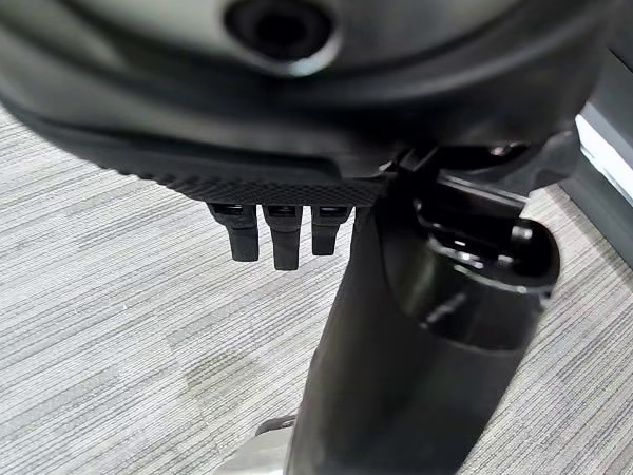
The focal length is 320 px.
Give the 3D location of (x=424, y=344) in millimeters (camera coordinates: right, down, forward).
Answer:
(21, 21, 62)

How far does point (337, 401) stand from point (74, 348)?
500 millimetres

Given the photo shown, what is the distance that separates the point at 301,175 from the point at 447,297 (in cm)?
3.7

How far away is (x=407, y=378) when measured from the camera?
6.6cm

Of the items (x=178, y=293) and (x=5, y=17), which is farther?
(x=178, y=293)

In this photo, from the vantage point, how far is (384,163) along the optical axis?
0.06 meters

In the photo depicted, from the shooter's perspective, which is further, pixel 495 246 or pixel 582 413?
pixel 582 413

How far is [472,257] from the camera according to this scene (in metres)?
0.06

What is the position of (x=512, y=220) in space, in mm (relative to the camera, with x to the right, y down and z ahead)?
(39, -3, 63)

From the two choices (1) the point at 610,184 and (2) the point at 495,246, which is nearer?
(2) the point at 495,246

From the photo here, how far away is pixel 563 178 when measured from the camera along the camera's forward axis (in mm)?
69

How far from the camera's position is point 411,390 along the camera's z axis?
66mm

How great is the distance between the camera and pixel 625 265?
762mm

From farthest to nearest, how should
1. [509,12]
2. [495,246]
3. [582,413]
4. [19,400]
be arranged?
[582,413]
[19,400]
[495,246]
[509,12]

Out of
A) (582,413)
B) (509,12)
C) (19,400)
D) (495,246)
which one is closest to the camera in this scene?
(509,12)

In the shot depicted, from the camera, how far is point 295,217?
0.416 ft

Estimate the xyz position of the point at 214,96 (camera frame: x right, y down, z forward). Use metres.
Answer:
(-0.016, -0.022, 0.050)

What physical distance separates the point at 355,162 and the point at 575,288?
906 millimetres

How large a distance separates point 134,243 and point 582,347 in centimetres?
91.9

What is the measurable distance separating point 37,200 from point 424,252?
25.53 inches

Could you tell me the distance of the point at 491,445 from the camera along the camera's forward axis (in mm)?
592

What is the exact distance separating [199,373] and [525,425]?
628 mm

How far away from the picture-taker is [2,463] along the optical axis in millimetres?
380
